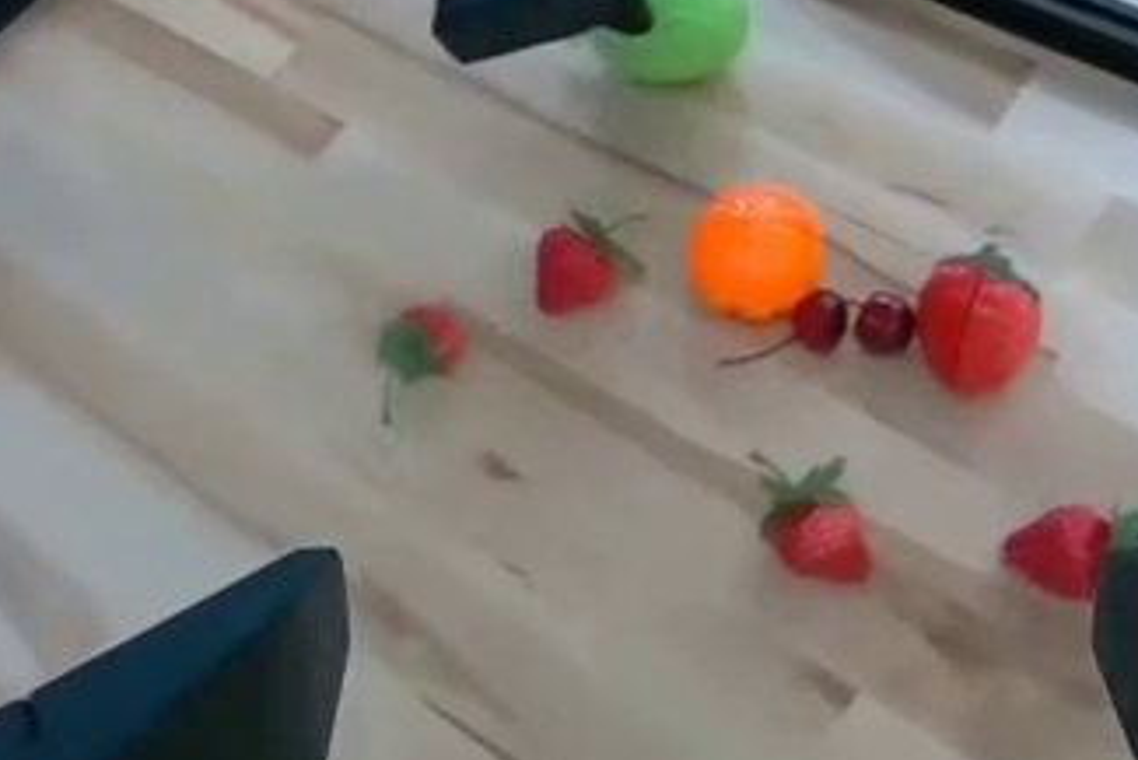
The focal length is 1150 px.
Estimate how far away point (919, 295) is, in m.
0.414
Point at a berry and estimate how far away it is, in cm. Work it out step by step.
Position in the image: (586, 260)
Edge pixels: (537, 283), (619, 242)
Size in pixels = sqrt((619 - 537)^2 + (283 - 242)^2) = 92 px
Real size ≈ 3.6 cm
Distance from the camera = focal length * real size / size in pixels = 1150 * 3.6 / 92 = 45.0 cm
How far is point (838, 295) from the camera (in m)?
0.430
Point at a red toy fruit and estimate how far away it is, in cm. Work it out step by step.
Position in the image: (975, 299)
Edge pixels: (928, 368), (1020, 276)
Size in pixels = sqrt((1020 - 928)^2 + (368 - 276)^2) = 130 px
Real size ≈ 4.5 cm
Distance from the camera = focal length * real size / size in pixels = 1150 * 4.5 / 130 = 39.8 cm
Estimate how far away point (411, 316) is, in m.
0.448
